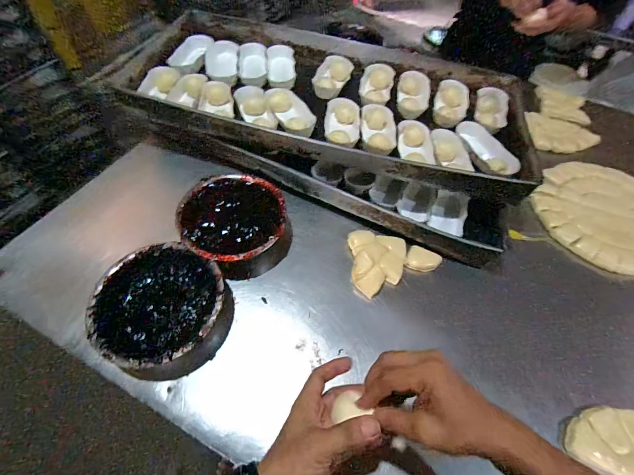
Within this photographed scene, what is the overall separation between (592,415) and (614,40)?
213.5cm

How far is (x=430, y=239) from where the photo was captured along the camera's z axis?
1.931ft

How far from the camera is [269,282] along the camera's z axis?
0.55 m

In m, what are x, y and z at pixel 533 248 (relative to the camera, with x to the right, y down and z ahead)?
(0.434, 0.022, 0.635)

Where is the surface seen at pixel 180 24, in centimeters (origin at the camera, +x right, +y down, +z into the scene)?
(-31.6, -49.4, 72.1)

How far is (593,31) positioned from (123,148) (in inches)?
95.41

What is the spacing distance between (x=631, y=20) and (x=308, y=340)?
228.1 centimetres

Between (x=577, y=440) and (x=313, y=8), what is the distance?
1.06 m

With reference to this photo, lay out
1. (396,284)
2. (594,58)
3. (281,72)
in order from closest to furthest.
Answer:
(396,284)
(281,72)
(594,58)

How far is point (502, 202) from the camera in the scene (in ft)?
2.08

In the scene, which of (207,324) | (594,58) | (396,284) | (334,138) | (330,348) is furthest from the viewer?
(594,58)

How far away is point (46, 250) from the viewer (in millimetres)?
550

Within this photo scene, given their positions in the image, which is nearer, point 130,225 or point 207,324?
point 207,324

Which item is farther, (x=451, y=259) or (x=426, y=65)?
(x=426, y=65)

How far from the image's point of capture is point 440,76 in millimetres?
753

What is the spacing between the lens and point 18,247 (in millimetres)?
522

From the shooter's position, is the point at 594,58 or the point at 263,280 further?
the point at 594,58

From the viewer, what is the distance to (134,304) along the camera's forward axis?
0.46 m

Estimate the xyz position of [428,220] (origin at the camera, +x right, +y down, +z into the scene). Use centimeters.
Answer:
(22.2, -3.3, 62.9)

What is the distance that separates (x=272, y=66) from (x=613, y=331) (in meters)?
0.85

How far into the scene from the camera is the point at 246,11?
0.80 metres

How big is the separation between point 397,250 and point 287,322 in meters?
0.24

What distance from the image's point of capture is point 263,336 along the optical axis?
1.650 feet
